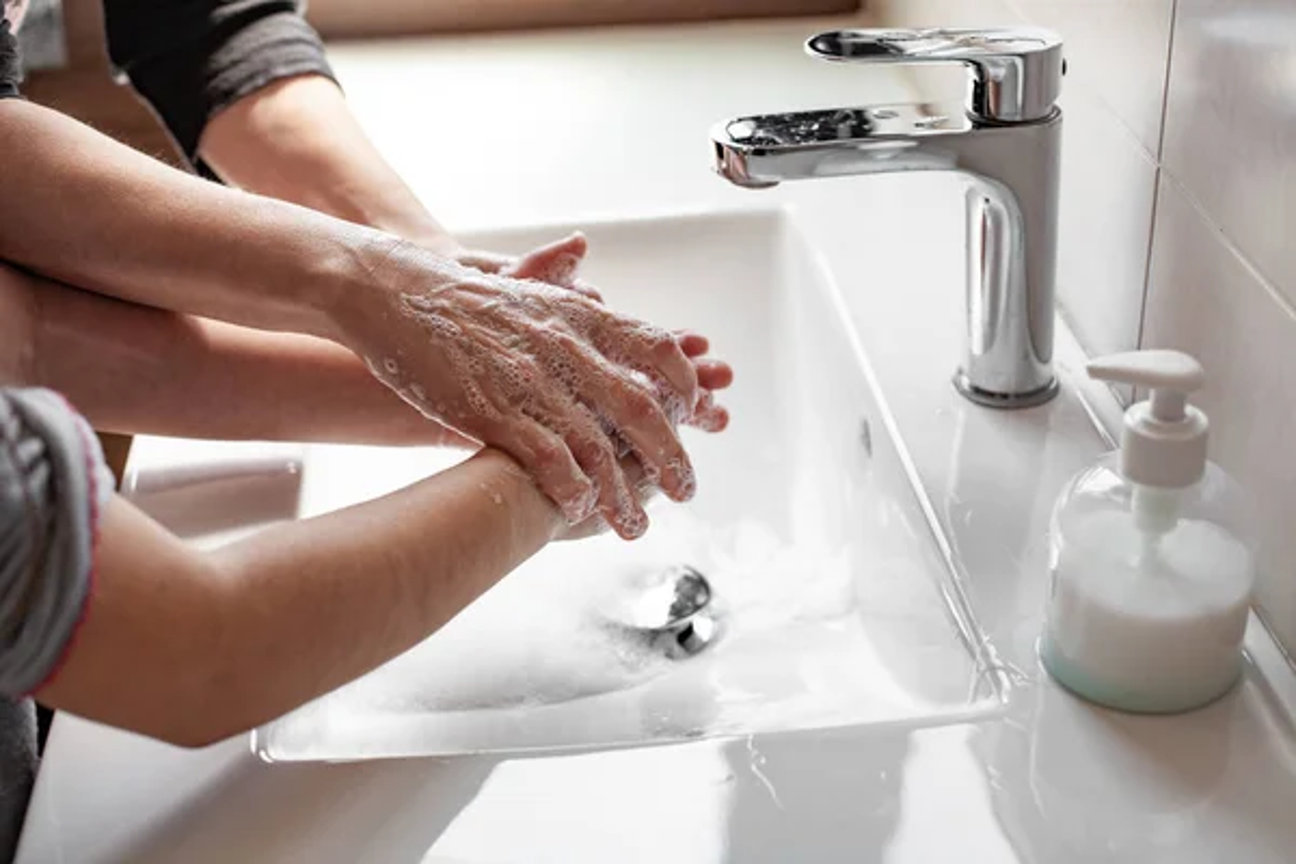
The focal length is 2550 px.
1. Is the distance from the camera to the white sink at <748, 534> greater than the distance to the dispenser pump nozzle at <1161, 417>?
Yes.
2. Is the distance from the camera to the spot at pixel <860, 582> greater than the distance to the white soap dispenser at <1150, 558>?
Yes.
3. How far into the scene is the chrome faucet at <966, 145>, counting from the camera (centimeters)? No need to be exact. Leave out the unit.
115
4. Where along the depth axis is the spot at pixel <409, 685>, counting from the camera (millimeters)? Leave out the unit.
1173
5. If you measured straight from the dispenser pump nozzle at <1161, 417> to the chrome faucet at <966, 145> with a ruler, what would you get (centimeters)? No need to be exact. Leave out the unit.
22
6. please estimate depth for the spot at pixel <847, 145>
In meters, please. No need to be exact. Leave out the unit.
1.14
